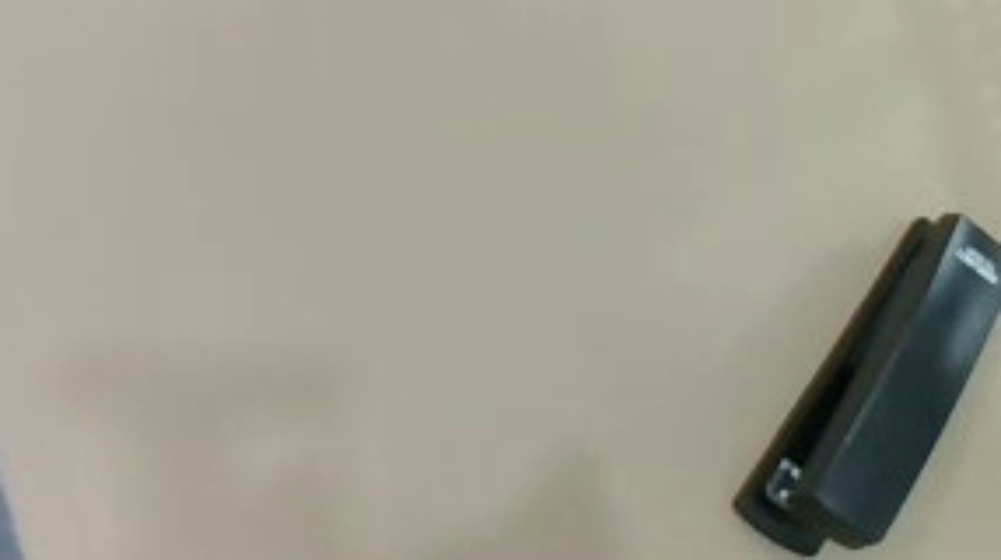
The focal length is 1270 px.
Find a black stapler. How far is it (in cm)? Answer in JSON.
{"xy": [831, 481], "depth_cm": 36.5}
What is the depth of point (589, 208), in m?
0.41
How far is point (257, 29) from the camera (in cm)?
39.0
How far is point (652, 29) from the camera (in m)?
0.42
